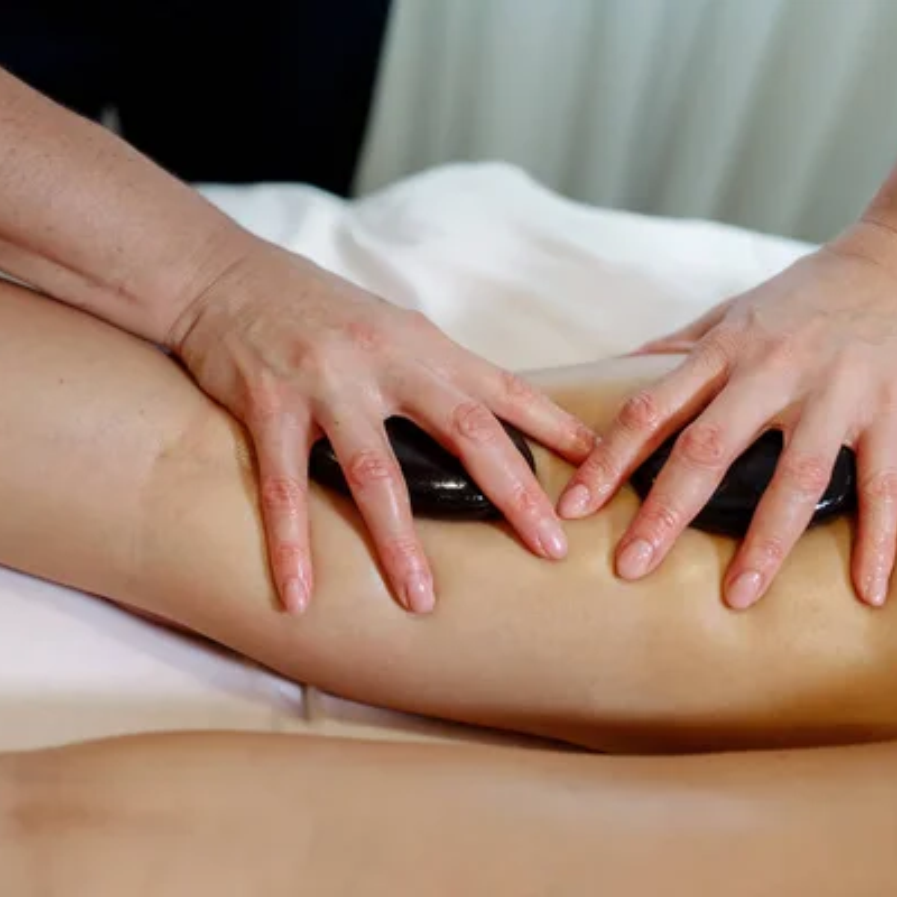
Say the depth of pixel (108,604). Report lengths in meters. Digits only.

0.766

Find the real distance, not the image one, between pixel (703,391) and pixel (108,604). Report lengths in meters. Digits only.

0.245

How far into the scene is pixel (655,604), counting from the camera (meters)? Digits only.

0.703

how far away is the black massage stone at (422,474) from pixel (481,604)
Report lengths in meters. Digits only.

0.052

